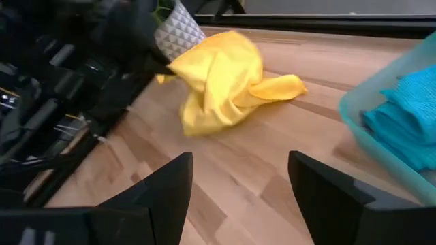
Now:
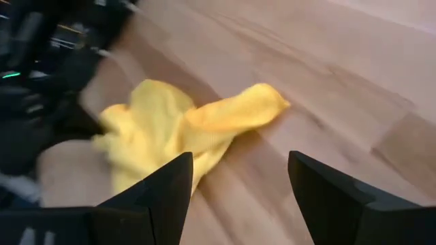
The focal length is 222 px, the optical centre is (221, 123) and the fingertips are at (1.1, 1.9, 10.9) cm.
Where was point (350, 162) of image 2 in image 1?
[250, 203]
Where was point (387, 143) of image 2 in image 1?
[266, 191]
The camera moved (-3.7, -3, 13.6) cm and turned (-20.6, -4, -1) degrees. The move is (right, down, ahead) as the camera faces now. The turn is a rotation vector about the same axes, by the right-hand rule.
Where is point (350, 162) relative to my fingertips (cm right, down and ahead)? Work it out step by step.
Match in image 1: (250, 203)
Lens distortion: small
Corrected for the turn = (250, 203) rotated by (20.6, 4, 1) degrees = (263, 121)
Disparity in x = 263 - 350 = -87 px
Pixels from centre = 263 - 221 = 42 px
Depth = (focal length · move right - pixels from centre · move ahead) / disparity = (222 · (-3.7) - 42 · 13.6) / (-87) = (-821.4 - 571.2) / (-87) = -1392.6 / (-87) = 16.0 cm
Right of the camera = (x - centre x) · depth / focal length = (350 - 221) · 16.0 / 222 = 9.3 cm
Down from the camera = (y - centre y) · depth / focal length = (162 - 123) · 16.0 / 222 = 2.8 cm
From the fingertips = (right, down, depth) - fingertips = (9.3, 2.8, 16.0) - (1.1, 1.9, 10.9) = (8.2, 0.9, 5.1) cm
If I closed now, would that point be between the fingertips? no
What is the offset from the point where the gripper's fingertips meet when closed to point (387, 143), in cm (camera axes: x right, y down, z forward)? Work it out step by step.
Match in image 1: (266, 191)
Lens distortion: small
Corrected for the turn = (266, 191) rotated by (20.6, 4, 1) degrees = (280, 110)
Disparity in x = 280 - 387 = -107 px
Pixels from centre = 280 - 221 = 59 px
Depth = (focal length · move right - pixels from centre · move ahead) / disparity = (222 · (-3.7) - 59 · 13.6) / (-107) = (-821.4 - 802.4) / (-107) = -1623.8 / (-107) = 15.2 cm
Right of the camera ≈ 11.6 cm
Down from the camera ≈ 1.4 cm
From the fingertips = (right, down, depth) - fingertips = (11.6, 1.4, 15.2) - (1.1, 1.9, 10.9) = (10.5, -0.5, 4.3) cm
If I closed now, would that point be between the fingertips? no
